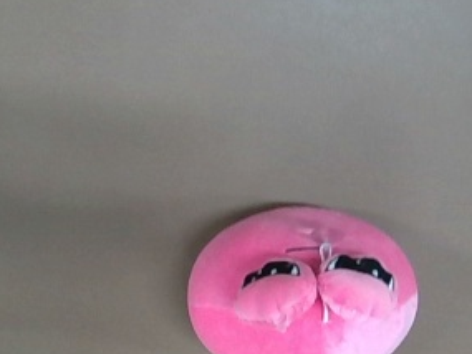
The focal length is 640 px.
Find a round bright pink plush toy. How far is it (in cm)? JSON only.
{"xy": [300, 291], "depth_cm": 41.8}
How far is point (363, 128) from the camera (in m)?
0.576
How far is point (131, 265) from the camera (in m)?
0.597
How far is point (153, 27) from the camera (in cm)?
54.7
